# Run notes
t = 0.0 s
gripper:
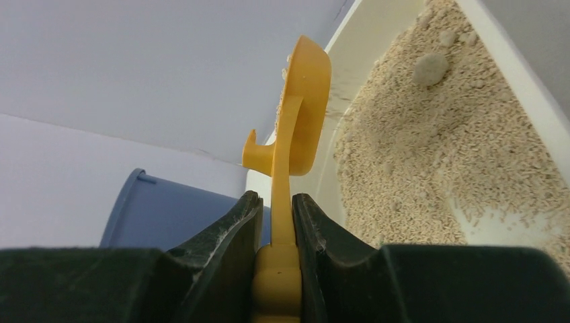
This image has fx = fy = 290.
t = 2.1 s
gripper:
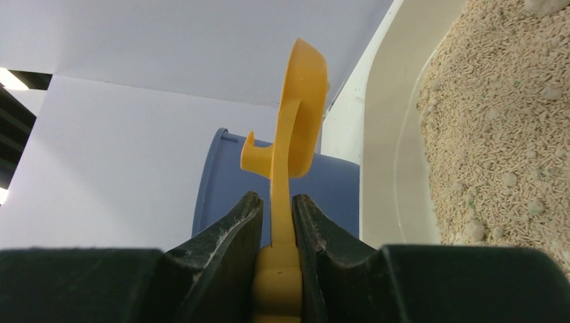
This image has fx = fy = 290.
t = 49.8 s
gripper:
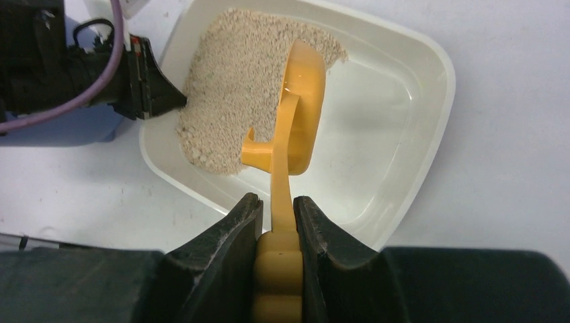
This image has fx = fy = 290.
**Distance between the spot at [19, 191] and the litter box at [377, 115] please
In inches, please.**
29.2

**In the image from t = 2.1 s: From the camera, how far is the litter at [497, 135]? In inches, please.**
9.6

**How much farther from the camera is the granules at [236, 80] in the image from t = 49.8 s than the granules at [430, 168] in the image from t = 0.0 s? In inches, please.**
7.3

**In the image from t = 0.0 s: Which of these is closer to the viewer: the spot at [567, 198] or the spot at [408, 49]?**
spot at [567, 198]

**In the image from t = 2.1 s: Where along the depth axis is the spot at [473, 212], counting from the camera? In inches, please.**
10.1

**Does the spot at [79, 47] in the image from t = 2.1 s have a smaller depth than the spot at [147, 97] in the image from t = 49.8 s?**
nope

